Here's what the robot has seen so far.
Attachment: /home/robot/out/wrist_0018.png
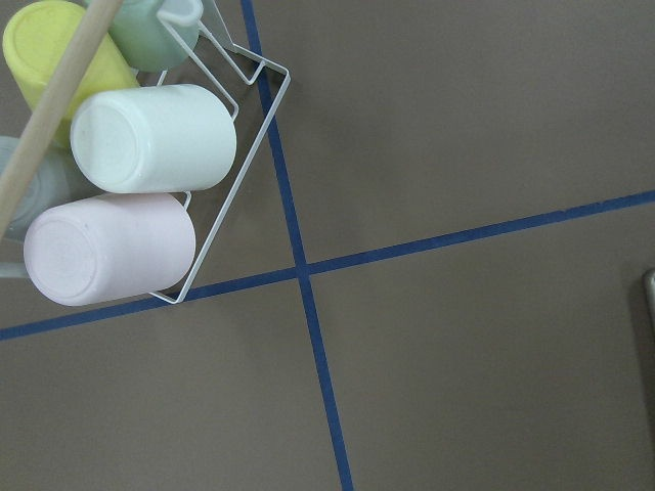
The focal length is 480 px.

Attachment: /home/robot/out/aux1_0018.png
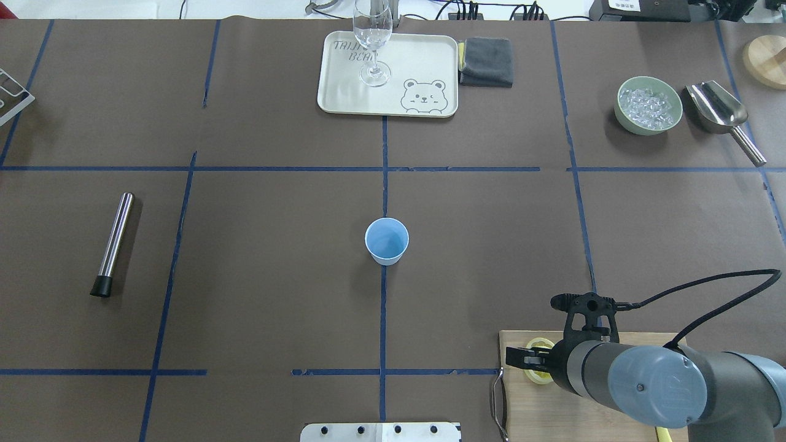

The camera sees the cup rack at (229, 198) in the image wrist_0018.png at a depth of 0.421 metres.
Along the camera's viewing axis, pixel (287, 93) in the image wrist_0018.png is 0.428 metres out.
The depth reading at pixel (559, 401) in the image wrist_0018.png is 0.409 metres.
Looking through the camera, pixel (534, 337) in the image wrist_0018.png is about 0.412 metres away.
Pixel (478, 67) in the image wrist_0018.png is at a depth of 0.423 metres.
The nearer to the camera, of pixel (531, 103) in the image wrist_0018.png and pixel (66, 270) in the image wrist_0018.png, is pixel (66, 270) in the image wrist_0018.png.
